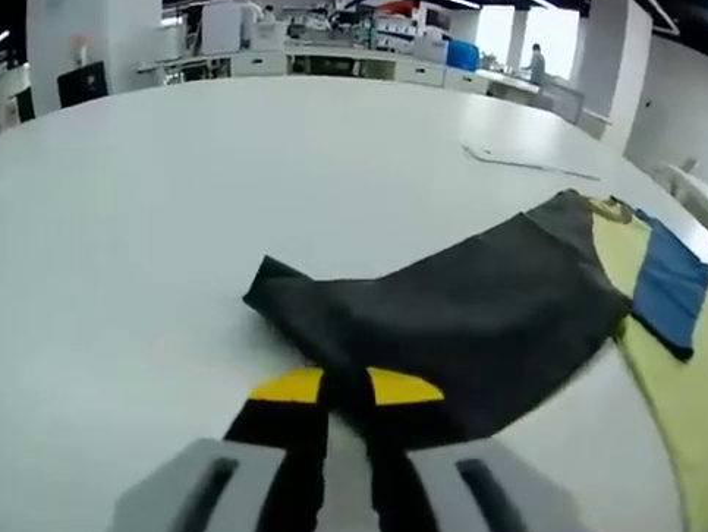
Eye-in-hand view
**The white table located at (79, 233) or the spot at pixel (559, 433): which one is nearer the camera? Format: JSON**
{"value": "spot at pixel (559, 433)"}

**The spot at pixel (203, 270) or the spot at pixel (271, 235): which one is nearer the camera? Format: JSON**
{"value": "spot at pixel (203, 270)"}

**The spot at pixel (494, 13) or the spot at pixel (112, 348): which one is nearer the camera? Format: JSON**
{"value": "spot at pixel (112, 348)"}

